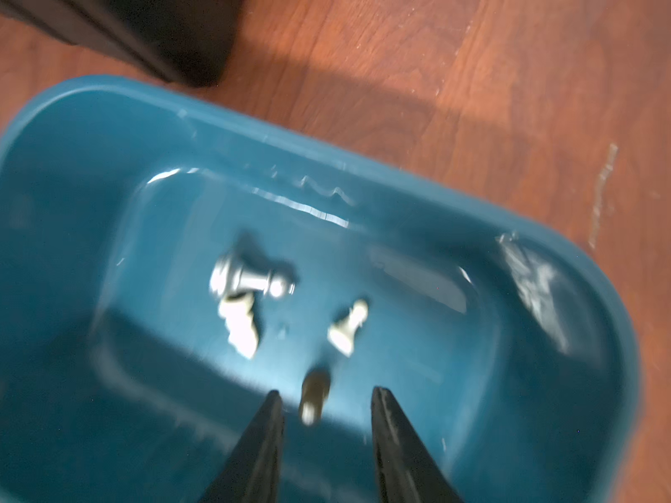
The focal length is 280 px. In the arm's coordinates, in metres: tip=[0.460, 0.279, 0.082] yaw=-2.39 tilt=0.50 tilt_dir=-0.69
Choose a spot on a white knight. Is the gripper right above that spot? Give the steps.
White knight: pixel (240, 326)
Where the gripper would land: (341, 349)
Error right in the picture: about -0.056 m
Error up in the picture: about 0.010 m
Picture right, in the arm's axes = (cos(yaw), sin(yaw)) = (cos(-2.39), sin(-2.39)) = (-0.731, -0.683)
Picture up, in the arm's axes = (-sin(yaw), cos(yaw)) = (0.683, -0.731)
Move = error right * picture right + error up * picture up = -0.056 * (-0.731, -0.683) + 0.010 * (0.683, -0.731) = (0.048, 0.031) m
Goal = tip + move = (0.460, 0.279) + (0.048, 0.031) = (0.508, 0.310) m
Length of the move = sqrt(0.048^2 + 0.031^2) = 0.057 m
Lined up (within 0.02 m)? 0.057 >= 0.02, so no
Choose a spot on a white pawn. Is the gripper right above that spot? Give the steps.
White pawn: pixel (349, 326)
Where the gripper would land: (341, 349)
Error right in the picture: about 0.005 m
Error up in the picture: about 0.012 m
Picture right, in the arm's axes = (cos(yaw), sin(yaw)) = (cos(-2.39), sin(-2.39)) = (-0.731, -0.683)
Picture up, in the arm's axes = (-sin(yaw), cos(yaw)) = (0.683, -0.731)
Move = error right * picture right + error up * picture up = 0.005 * (-0.731, -0.683) + 0.012 * (0.683, -0.731) = (0.005, -0.012) m
Goal = tip + move = (0.460, 0.279) + (0.005, -0.012) = (0.465, 0.267) m
Length of the move = sqrt(0.005^2 + (-0.012)^2) = 0.013 m
Lined up (within 0.02 m)? 0.013 < 0.02, so yes
